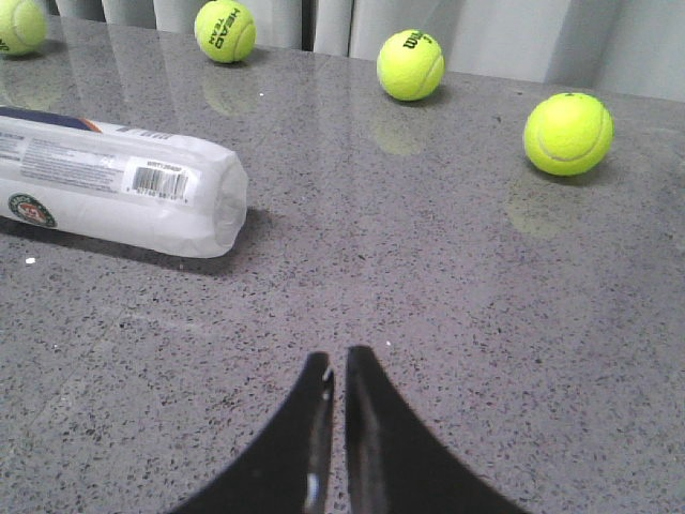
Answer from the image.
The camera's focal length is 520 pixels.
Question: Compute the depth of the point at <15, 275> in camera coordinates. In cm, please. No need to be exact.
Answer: Approx. 34 cm.

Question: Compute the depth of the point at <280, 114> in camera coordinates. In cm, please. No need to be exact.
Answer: Approx. 53 cm.

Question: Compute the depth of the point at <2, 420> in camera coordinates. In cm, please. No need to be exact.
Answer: Approx. 26 cm.

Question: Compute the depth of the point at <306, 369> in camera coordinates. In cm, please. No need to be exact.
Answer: Approx. 10 cm.

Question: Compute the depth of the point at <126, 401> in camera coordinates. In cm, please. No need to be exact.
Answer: Approx. 27 cm.

